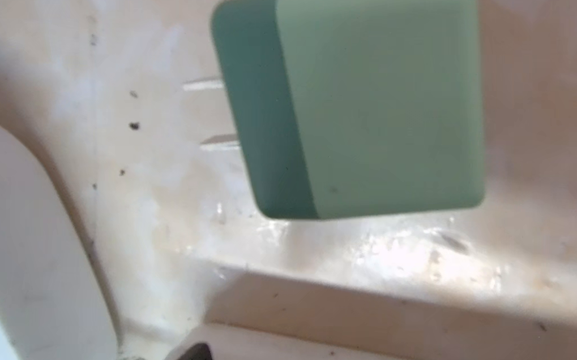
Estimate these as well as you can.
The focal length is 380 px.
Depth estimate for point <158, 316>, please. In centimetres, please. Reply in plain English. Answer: In this image, the depth of point <158, 316> is roughly 15.3 cm.
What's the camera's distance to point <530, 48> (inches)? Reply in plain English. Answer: In this image, the depth of point <530, 48> is roughly 2.7 in.
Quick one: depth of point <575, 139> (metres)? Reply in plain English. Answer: The depth of point <575, 139> is 0.071 m.
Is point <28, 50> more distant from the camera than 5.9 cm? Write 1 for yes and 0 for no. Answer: 1
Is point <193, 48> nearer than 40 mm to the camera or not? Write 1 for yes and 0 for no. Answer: 0
